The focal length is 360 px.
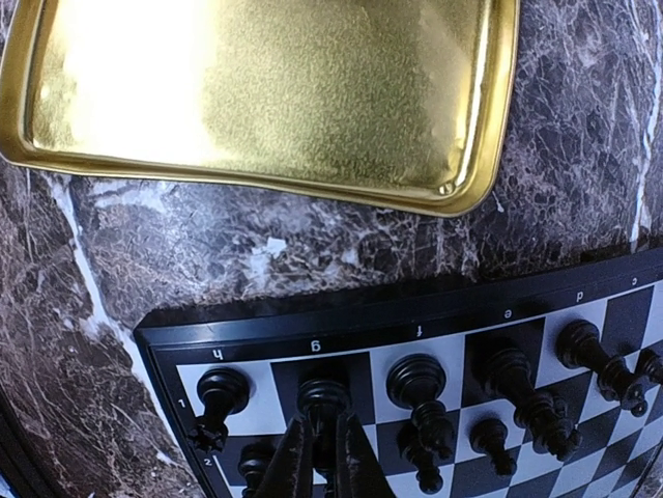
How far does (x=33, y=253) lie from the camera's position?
115 millimetres

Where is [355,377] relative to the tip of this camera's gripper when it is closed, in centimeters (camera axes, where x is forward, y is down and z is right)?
(1.6, -1.1, 1.0)

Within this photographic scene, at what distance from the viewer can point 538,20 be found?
0.311ft

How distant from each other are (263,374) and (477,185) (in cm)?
9.0

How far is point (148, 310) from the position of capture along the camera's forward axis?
12.1 cm

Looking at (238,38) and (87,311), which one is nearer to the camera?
(238,38)

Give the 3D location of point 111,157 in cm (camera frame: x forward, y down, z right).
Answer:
(10.4, -3.1, -7.2)

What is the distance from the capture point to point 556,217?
0.113 metres

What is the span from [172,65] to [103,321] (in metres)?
0.100

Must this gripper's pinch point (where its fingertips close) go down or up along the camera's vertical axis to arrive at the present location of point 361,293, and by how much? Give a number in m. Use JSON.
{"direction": "up", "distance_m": 0.038}

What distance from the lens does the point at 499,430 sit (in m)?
0.111

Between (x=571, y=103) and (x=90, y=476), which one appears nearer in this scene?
(x=571, y=103)

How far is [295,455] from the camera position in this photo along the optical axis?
7.1cm

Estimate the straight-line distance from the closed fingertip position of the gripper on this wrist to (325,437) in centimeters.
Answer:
0.5

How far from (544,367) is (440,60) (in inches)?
4.51

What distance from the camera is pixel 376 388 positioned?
11.0 cm

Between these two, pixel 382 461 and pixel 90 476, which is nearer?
pixel 382 461

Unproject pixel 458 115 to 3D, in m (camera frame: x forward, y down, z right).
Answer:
(0.103, -0.043, 0.044)

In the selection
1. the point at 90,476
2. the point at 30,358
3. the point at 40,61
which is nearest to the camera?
the point at 40,61

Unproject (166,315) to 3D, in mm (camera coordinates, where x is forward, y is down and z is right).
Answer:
(115, 23, -54)

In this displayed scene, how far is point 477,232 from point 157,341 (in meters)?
0.114

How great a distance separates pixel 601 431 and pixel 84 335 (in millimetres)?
246

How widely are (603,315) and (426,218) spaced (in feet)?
0.271

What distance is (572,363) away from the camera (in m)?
0.101

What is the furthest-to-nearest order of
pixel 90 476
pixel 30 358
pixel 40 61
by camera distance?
pixel 90 476
pixel 30 358
pixel 40 61

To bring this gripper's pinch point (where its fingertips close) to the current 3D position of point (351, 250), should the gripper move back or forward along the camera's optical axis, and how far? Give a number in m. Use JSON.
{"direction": "forward", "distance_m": 0.023}

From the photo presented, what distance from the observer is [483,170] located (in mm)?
100
